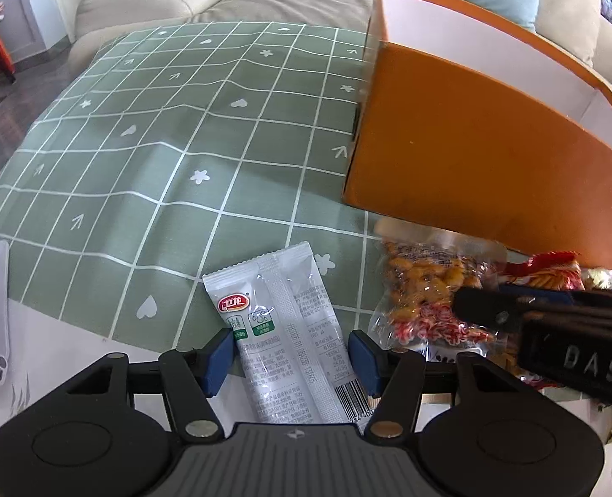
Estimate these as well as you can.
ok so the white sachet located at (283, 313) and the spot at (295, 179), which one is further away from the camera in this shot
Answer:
spot at (295, 179)
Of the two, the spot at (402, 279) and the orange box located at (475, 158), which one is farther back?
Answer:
spot at (402, 279)
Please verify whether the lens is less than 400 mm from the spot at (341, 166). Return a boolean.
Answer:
True
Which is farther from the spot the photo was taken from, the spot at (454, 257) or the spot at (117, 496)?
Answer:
spot at (454, 257)
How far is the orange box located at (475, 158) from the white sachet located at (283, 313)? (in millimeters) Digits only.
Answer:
127
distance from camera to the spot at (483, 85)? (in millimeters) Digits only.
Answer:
107
